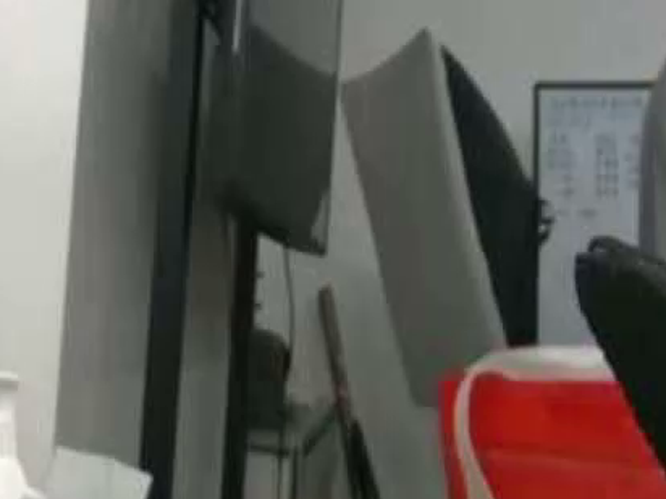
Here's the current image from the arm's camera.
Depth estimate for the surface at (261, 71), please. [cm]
98.7 cm.
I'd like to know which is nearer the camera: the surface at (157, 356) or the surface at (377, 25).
The surface at (157, 356).
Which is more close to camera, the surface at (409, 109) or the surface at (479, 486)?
The surface at (479, 486).
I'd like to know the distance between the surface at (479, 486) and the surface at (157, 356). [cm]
73.3 cm.
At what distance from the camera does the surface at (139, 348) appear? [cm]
117.1 cm.
